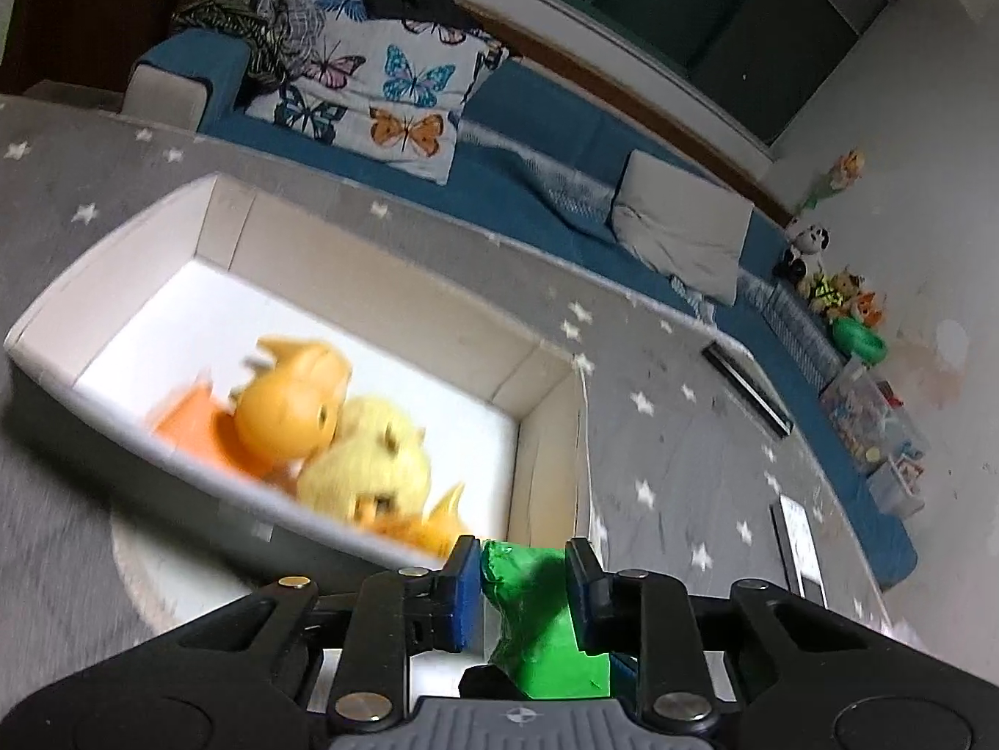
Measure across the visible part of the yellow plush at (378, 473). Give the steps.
Physical size ≈ 5.2 cm
Edge pixels: (332, 444), (424, 503)
Size in pixels = sqrt((424 - 332)^2 + (503 - 444)^2) = 109 px
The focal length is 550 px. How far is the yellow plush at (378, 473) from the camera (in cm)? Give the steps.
Depth = focal length * physical size / size in pixels = 550 * 5.2 / 109 = 26.2 cm
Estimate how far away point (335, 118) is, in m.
1.236
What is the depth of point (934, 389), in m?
1.723
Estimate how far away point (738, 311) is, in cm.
209.5
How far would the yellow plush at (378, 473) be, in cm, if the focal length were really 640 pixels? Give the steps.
Depth = focal length * physical size / size in pixels = 640 * 5.2 / 109 = 30.5 cm
